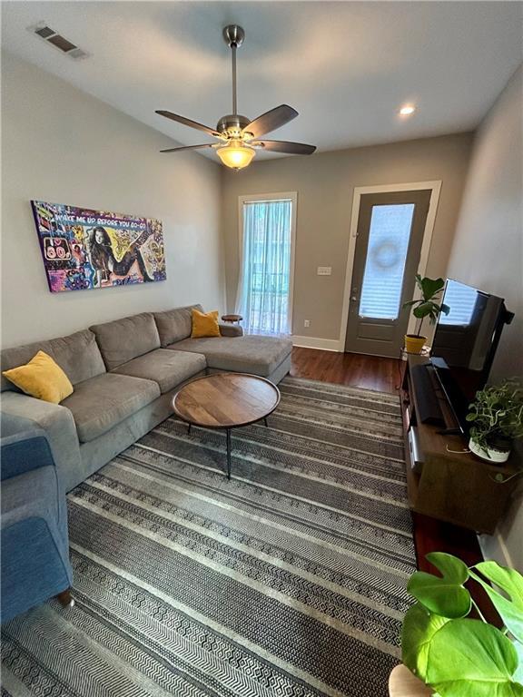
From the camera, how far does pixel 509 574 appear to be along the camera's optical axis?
2.25ft

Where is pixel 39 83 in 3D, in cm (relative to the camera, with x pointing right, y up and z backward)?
(-163, 195, -210)

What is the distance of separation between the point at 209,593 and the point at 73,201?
117 inches

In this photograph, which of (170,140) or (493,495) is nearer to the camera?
(493,495)

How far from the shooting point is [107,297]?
287cm

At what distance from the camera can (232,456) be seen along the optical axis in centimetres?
215

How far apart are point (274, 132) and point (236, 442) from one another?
11.2 ft

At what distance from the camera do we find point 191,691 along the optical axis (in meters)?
1.01

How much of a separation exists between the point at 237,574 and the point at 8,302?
2355 millimetres

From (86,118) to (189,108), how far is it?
91 cm

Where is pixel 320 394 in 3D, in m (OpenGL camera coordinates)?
(0.64, -0.49, -3.06)

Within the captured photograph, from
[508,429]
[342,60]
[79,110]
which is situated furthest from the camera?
[79,110]

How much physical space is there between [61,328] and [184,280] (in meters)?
1.80

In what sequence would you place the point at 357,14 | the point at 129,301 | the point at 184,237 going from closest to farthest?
the point at 357,14
the point at 129,301
the point at 184,237

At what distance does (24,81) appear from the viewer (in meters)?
2.02

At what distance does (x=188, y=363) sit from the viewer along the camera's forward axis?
2750 millimetres

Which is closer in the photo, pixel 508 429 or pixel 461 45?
pixel 508 429

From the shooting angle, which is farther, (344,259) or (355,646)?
(344,259)

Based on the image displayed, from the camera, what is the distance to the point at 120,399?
206 cm

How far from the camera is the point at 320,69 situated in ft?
6.93

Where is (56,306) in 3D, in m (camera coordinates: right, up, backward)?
(-1.74, 0.36, -2.42)

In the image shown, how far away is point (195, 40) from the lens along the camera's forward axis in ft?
6.00

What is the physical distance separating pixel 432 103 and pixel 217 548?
151 inches
